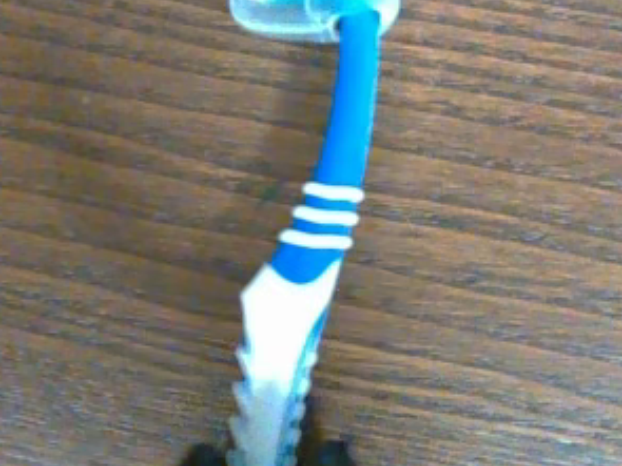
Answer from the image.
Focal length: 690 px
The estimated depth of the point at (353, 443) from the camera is 0.104 m.
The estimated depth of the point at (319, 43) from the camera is 0.109 m.
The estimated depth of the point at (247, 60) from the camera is 0.110 m.
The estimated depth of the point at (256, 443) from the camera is 0.093 m.
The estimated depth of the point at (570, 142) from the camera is 0.108 m.
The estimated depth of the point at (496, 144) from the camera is 0.108 m.
